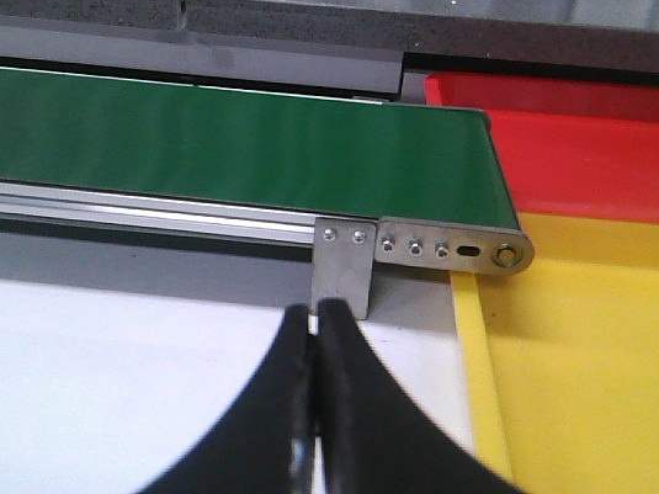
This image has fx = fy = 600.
Operator: If the gripper moves 5 inches in the direction it points, is it still short of the yellow tray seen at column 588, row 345, or not?
A: No B: Yes
Robot: B
Operator: How far should the hand move laterally to line up with the yellow tray?
A: 6 inches right B: 6 inches left
Robot: A
Operator: Tell me how much farther the gripper must advance to line up with the green conveyor belt.
A: 10 inches B: 5 inches
Robot: A
